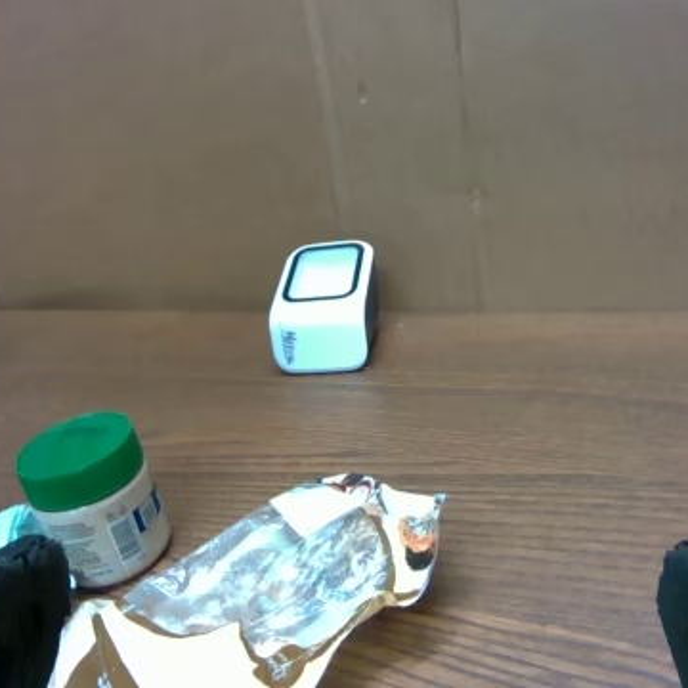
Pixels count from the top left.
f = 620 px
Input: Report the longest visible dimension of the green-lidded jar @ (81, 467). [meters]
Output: 0.098 meters
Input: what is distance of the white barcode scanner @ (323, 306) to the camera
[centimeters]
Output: 55.1 centimeters
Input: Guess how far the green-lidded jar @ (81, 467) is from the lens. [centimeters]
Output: 32.9 centimeters
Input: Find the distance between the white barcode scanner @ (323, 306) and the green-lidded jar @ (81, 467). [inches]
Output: 10.5 inches
